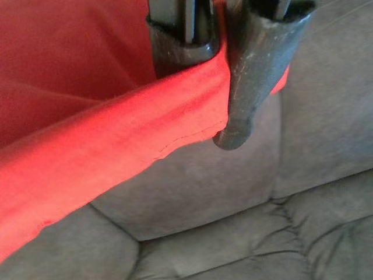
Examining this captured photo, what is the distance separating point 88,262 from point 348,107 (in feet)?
2.275

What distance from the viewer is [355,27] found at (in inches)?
15.88

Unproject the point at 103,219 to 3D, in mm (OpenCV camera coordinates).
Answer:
(-215, 195, 576)

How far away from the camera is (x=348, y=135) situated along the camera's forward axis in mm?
538

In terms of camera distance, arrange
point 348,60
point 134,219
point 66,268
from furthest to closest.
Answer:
point 134,219 → point 66,268 → point 348,60

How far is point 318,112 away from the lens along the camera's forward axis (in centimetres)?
47.8

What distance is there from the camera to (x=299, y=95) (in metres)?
0.454

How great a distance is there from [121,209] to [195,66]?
560 millimetres

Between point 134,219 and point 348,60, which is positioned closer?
point 348,60

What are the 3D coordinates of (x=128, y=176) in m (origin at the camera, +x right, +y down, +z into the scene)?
(-0.019, 0.011, 0.072)

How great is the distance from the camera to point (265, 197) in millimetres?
732

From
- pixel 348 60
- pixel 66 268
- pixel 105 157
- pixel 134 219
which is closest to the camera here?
pixel 105 157

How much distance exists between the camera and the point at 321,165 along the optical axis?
0.623 m

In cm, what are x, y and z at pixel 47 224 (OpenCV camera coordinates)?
(-4.6, 2.7, 7.4)

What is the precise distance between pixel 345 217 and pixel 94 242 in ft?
2.368

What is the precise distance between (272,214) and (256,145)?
0.352m

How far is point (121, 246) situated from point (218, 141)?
0.666m

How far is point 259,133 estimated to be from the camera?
49.1 cm

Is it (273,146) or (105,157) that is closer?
(105,157)

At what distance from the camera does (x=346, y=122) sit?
0.504 m

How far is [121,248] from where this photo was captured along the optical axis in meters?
0.655
